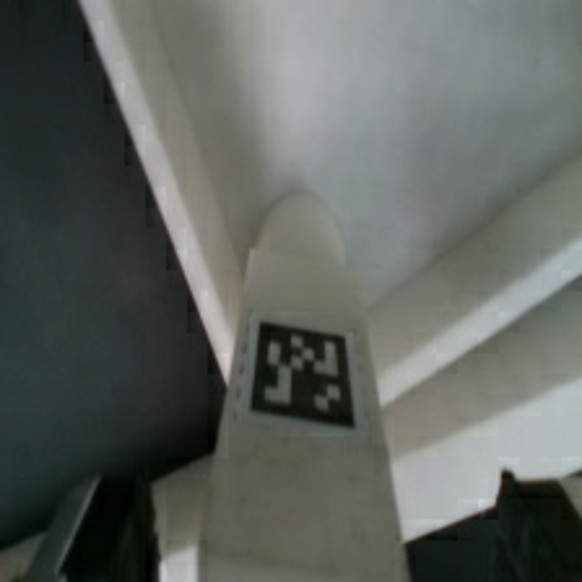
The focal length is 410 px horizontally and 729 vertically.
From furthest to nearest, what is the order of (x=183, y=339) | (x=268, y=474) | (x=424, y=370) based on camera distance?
(x=183, y=339) → (x=424, y=370) → (x=268, y=474)

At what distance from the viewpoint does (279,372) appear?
84 mm

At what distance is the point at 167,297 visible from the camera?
0.154 metres

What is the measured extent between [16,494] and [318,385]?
0.532ft

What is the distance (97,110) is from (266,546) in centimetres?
11.4

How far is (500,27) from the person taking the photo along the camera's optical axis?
127 mm

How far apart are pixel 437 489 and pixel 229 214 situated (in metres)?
0.088

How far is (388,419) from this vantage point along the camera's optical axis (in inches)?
5.59

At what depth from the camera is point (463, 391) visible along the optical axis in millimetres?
138

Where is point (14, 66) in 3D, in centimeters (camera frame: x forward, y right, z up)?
(13.5, -9.3, 4.1)

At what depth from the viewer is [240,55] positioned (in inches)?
5.15

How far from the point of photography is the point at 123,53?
0.105 meters

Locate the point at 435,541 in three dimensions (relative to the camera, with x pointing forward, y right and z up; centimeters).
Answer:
(17.9, 6.1, -6.2)

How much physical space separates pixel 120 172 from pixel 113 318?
0.109ft

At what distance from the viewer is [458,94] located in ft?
0.434

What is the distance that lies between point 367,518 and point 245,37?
96 millimetres

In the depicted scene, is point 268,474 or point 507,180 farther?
point 507,180

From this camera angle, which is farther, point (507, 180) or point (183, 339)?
point (183, 339)

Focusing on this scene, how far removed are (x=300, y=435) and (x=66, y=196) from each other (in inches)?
4.47

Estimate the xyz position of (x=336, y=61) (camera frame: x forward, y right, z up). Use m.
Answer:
(0.131, 0.013, 0.040)

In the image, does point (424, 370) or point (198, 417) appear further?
point (198, 417)

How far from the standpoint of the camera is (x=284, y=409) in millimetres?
78

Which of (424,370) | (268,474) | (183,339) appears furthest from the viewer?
(183,339)
